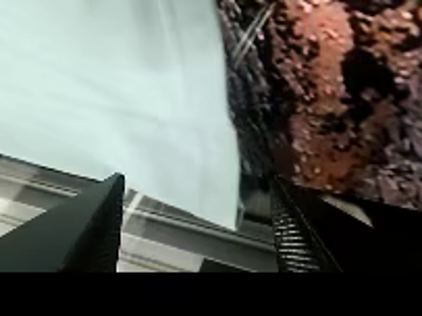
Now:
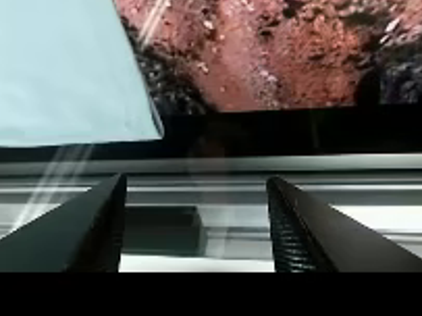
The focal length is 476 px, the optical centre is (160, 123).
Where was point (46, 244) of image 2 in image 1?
on the gripper
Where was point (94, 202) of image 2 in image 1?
on the gripper
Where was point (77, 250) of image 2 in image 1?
on the gripper
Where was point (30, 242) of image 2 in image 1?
on the gripper
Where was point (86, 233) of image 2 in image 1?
on the gripper
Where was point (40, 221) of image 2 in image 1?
on the gripper
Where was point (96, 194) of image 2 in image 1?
on the gripper
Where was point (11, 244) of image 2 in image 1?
on the gripper
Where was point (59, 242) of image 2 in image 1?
on the gripper
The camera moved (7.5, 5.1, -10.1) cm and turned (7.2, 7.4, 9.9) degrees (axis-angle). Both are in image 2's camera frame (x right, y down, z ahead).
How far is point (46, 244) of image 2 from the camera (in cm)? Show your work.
Same point in image 1: it moves with the camera, so can't triangulate
Estimated depth: about 11.4 cm
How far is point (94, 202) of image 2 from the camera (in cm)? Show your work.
Same point in image 1: it moves with the camera, so can't triangulate
Estimated depth: about 14.3 cm
